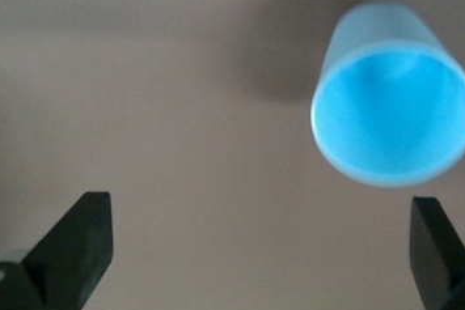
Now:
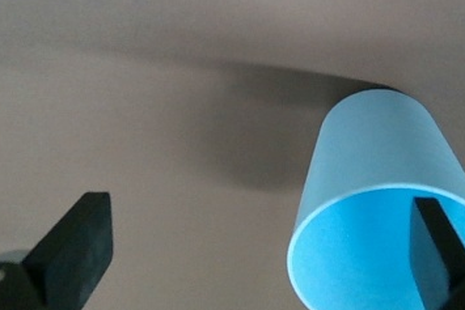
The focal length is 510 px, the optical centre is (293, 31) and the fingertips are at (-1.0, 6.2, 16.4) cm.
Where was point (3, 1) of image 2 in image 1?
out of view
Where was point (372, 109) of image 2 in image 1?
[370, 11]
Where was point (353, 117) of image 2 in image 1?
[354, 18]
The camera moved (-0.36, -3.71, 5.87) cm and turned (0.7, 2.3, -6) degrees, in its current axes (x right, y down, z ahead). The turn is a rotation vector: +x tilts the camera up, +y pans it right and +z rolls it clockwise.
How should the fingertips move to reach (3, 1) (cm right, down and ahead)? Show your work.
Match in image 1: out of view, so can't triangulate
Depth by eye ≈ 23.6 cm
Right of the camera ≈ -13.6 cm
Down from the camera ≈ -1.4 cm
From the fingertips = (right, down, depth) - fingertips = (-13.6, -1.4, 23.6) - (-1.0, 6.2, 16.4) = (-12.6, -7.6, 7.2) cm
Would the fingertips close on that exact spot? no
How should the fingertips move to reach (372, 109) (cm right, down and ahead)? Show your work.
Match in image 1: (370, 11)
Lens distortion: small
Corrected for the turn = (370, 11) rotated by (-0.7, -2.3, 6) degrees = (351, 24)
Disparity in y = 24 - 109 = -85 px
Pixels from centre = 24 - 31 = -7 px
Depth = (focal length * move down - pixels from centre * move ahead) / disparity = (510 * (-3.71) - (-7) * 5.87) / (-85) = (-1892.1 - (-41.09)) / (-85) = -1851.01 / (-85) = 21.8 cm
Right of the camera = (x - centre x) * depth / focal length = (372 - 293) * 21.8 / 510 = 3.4 cm
Down from the camera = (y - centre y) * depth / focal length = (109 - 31) * 21.8 / 510 = 3.3 cm
From the fingertips = (right, down, depth) - fingertips = (3.4, 3.3, 21.8) - (-1.0, 6.2, 16.4) = (4.4, -2.9, 5.4) cm
Would the fingertips close on that exact spot? no
